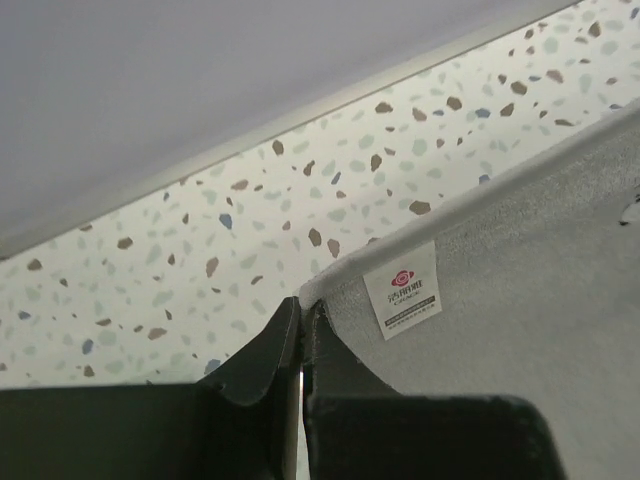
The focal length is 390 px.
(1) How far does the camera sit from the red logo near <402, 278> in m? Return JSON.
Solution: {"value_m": 0.168}
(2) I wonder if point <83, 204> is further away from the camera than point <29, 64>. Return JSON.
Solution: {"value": true}
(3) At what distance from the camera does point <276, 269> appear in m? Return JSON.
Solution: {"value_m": 0.407}
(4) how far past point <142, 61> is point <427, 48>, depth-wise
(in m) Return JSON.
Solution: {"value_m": 0.119}
